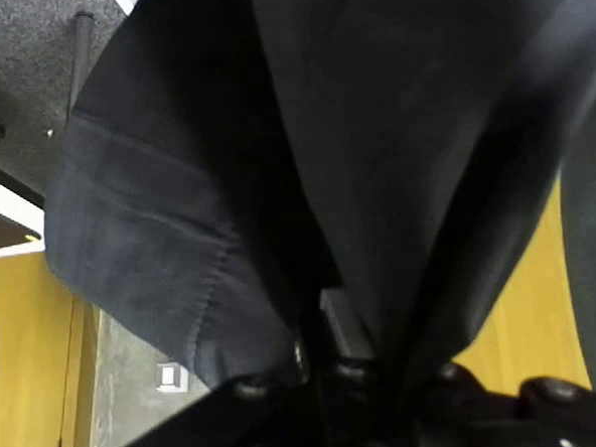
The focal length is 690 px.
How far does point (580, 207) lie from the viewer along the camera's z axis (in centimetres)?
45.7

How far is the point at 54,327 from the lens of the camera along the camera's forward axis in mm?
2953

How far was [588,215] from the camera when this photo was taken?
0.45 metres

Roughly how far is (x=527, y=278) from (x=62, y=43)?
173.5 centimetres

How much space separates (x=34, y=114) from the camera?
255.1cm

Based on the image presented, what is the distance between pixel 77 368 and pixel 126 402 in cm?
73.0

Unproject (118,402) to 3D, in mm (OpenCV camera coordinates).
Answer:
(-602, 599, 2231)

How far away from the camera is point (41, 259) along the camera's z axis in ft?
10.19

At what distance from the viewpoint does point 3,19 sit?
6.720 feet

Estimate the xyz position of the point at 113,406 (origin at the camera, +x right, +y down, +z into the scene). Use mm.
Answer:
(-619, 613, 2230)

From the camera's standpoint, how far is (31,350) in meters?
2.94

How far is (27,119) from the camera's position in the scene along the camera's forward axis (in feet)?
8.46

